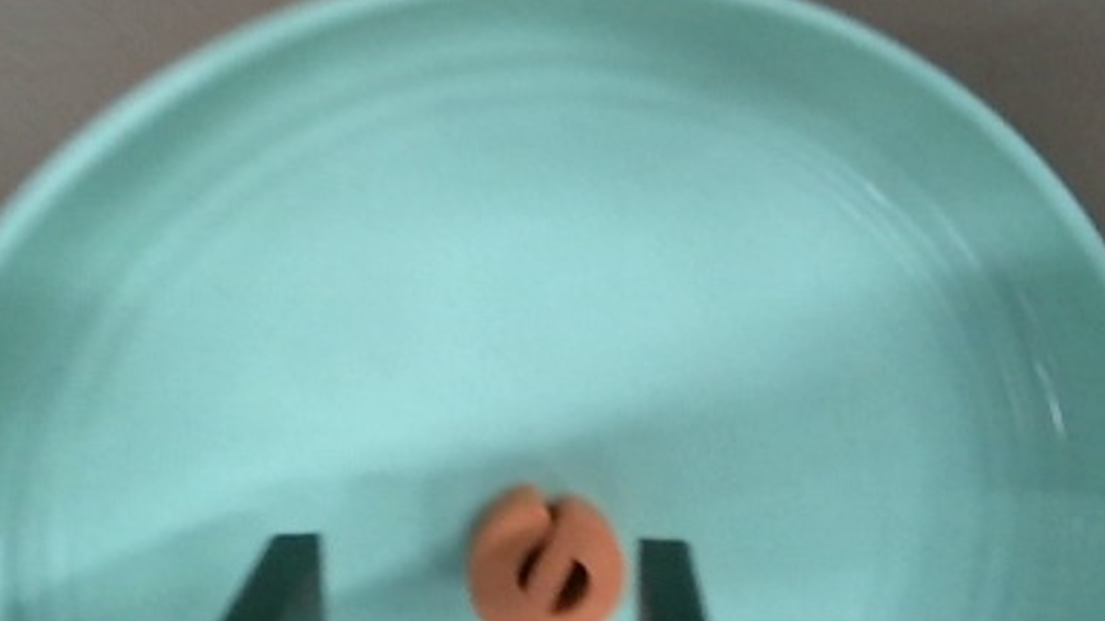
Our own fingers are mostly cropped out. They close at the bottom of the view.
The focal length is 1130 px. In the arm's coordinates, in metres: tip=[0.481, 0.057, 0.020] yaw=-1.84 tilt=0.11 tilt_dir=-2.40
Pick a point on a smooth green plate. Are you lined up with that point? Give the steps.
Smooth green plate: pixel (143, 338)
Spot straight below the gripper: (480, 551)
Error right in the picture ≈ -0.049 m
Error up in the picture ≈ 0.038 m
Picture right, in the arm's axes = (cos(yaw), sin(yaw)) = (cos(-1.84), sin(-1.84)) = (-0.266, -0.964)
Picture up, in the arm's axes = (-sin(yaw), cos(yaw)) = (0.964, -0.266)
Move = error right · picture right + error up · picture up = -0.049 · (-0.266, -0.964) + 0.038 · (0.964, -0.266) = (0.050, 0.037) m
New position = tip + move = (0.481, 0.057) + (0.050, 0.037) = (0.531, 0.094) m
Distance to move = √(0.050² + 0.037²) = 0.062 m
Lined up (within 0.02 m)? 0.062 ≥ 0.02, so no
